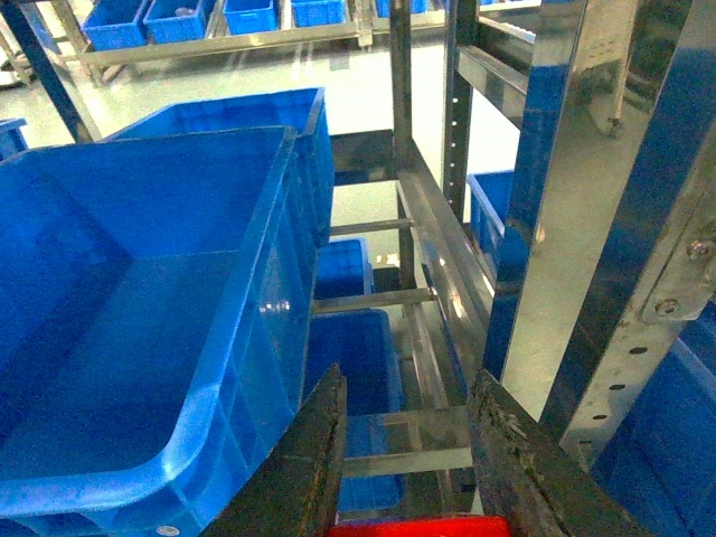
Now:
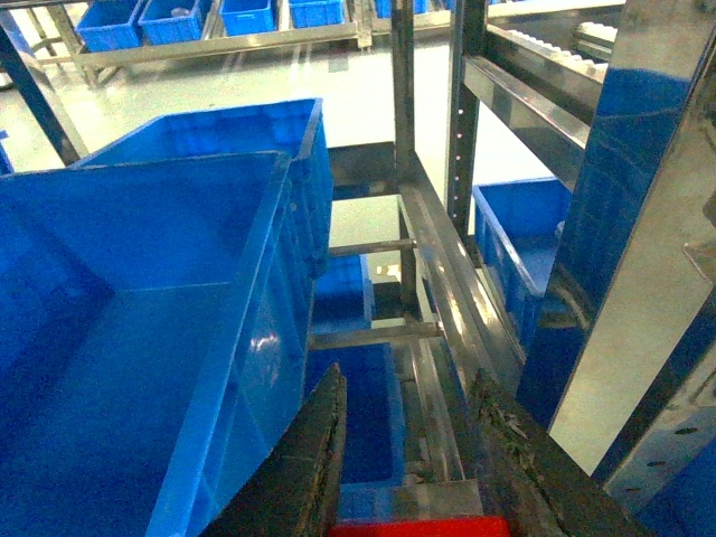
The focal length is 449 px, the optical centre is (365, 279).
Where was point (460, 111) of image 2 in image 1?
[454, 100]
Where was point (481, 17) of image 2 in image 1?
[474, 9]
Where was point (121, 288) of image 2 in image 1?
[139, 256]
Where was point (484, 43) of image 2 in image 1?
[477, 33]
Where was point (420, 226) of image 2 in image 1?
[417, 208]
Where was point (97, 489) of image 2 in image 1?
[126, 417]
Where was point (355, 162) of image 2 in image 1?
[355, 149]
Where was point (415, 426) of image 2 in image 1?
[412, 401]
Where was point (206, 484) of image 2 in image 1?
[233, 362]
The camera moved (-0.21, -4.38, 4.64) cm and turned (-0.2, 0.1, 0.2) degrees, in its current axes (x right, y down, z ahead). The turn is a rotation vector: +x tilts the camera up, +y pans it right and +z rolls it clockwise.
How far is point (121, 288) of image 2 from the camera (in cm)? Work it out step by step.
In image 1: (139, 256)
Lens distortion: small
Without the rotation = (139, 256) rotated by (0.2, -0.1, -0.2) degrees = (138, 255)
Disparity in y = 255 − 288 = -33 px
Pixels from centre = 255 − 279 = -24 px
Depth = (focal length × move down − pixels from centre × move ahead) / disparity = (449 × (-4.38) − (-24) × 4.64) / (-33) = (-1966.62 − (-111.36)) / (-33) = -1855.26 / (-33) = 56.2 cm
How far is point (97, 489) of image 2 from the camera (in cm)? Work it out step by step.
In image 1: (126, 417)
Lens distortion: small
Without the rotation = (126, 417) rotated by (0.2, -0.1, -0.2) degrees = (126, 416)
Disparity in y = 416 − 489 = -73 px
Pixels from centre = 416 − 279 = 137 px
Depth = (focal length × move down − pixels from centre × move ahead) / disparity = (449 × (-4.38) − 137 × 4.64) / (-73) = (-1966.62 − 635.68) / (-73) = -2602.3 / (-73) = 35.6 cm
